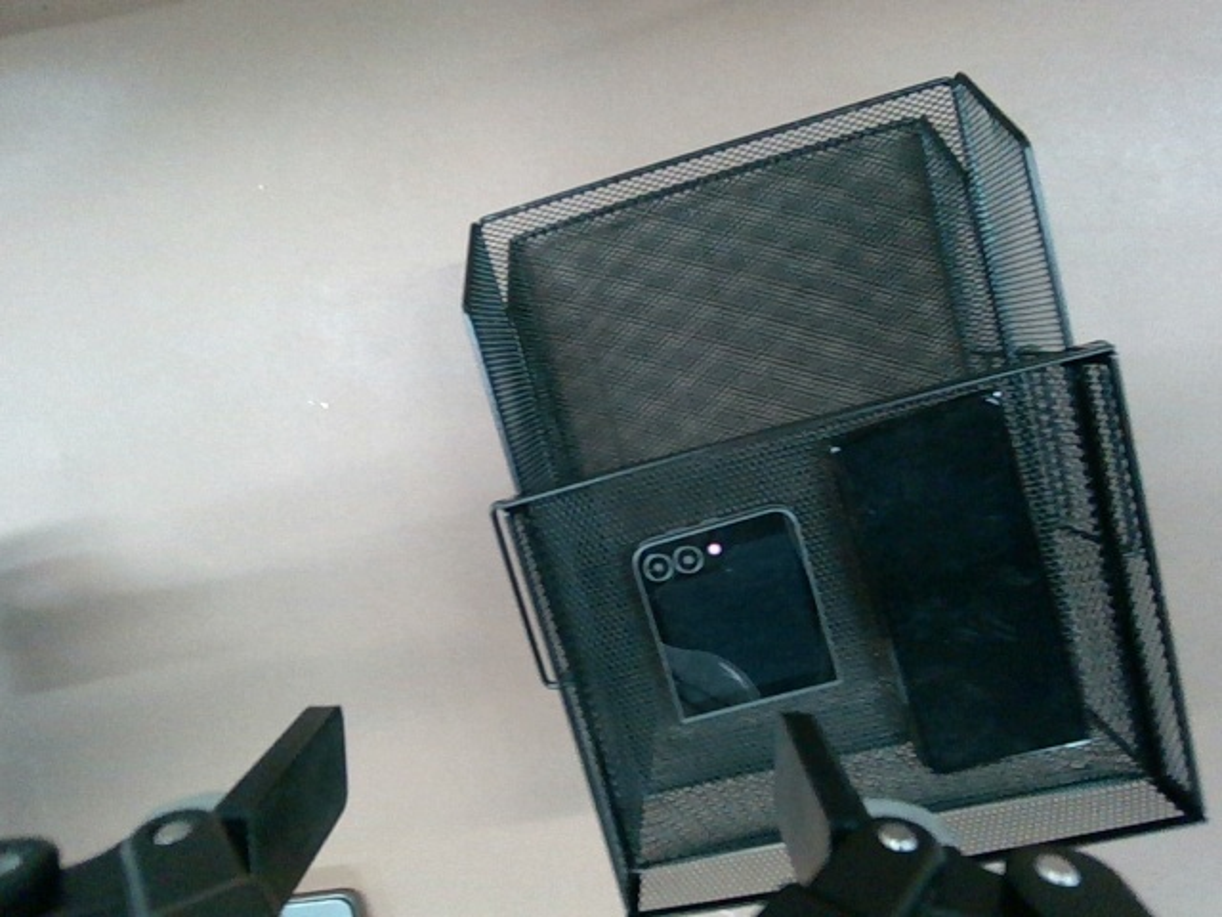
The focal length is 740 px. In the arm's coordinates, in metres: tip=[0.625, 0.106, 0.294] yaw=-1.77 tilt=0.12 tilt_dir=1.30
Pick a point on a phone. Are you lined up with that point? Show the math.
Phone: pixel (728, 587)
Where the gripper would land: (630, 559)
Gap right in the picture: about 0.041 m
Gap up in the picture: about -0.011 m
Picture right, in the arm's axes = (cos(yaw), sin(yaw)) = (cos(-1.77), sin(-1.77)) = (-0.198, -0.980)
Picture up, in the arm's axes = (-sin(yaw), cos(yaw)) = (0.980, -0.198)
Move = gap right * picture right + gap up * picture up = 0.041 * (-0.198, -0.980) + (-0.011) * (0.980, -0.198) = (-0.019, -0.038) m
Goal = tip + move = (0.625, 0.106) + (-0.019, -0.038) = (0.606, 0.068) m
Length of the move = sqrt((-0.019)^2 + (-0.038)^2) = 0.042 m
Lined up (within 0.02 m)? 0.042 >= 0.02, so no
